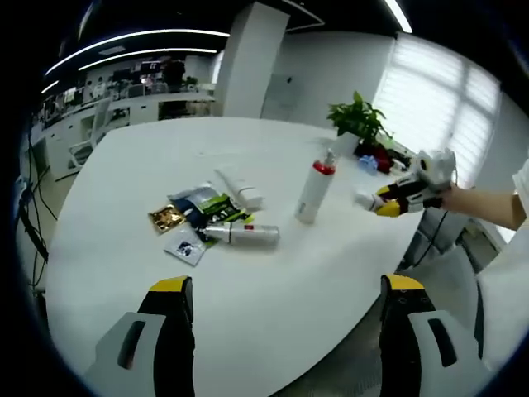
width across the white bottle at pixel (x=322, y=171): 4 cm.
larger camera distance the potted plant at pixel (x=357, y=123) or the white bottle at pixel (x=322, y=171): The potted plant.
